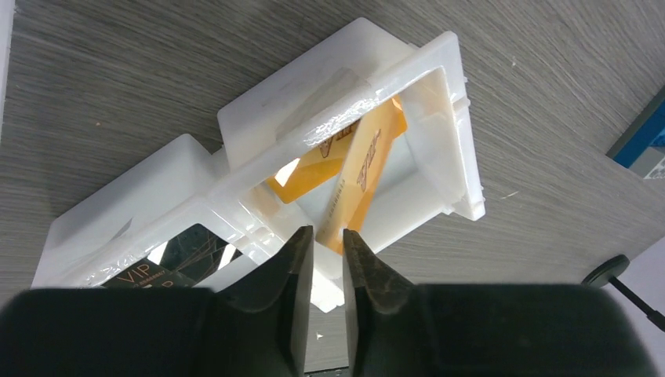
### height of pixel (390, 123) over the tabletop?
Approximately 44 mm

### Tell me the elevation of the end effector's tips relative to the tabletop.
Approximately 99 mm

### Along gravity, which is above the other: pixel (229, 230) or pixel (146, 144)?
Pixel (229, 230)

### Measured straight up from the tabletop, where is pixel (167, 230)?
Approximately 78 mm

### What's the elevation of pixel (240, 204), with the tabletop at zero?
Approximately 79 mm

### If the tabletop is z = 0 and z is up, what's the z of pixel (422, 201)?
Approximately 33 mm

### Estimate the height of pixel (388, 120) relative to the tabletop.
Approximately 44 mm

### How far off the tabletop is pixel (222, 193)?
Approximately 79 mm

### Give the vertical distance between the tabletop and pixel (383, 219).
Approximately 29 mm

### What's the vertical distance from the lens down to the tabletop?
Approximately 191 mm

